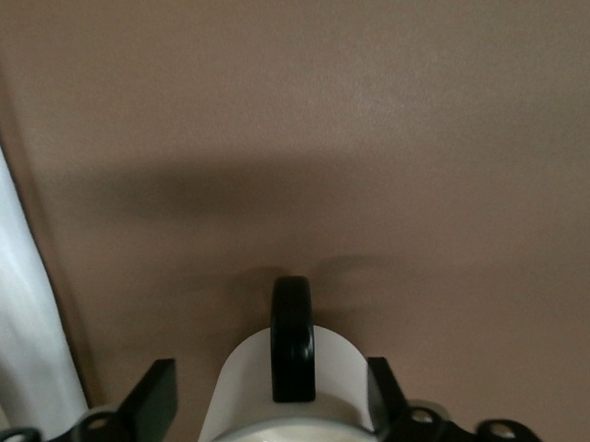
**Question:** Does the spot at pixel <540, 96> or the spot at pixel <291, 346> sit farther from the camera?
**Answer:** The spot at pixel <540, 96>

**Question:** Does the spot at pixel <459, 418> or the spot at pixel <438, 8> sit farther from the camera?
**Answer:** The spot at pixel <459, 418>

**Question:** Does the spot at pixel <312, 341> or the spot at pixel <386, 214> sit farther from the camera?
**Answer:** The spot at pixel <386, 214>

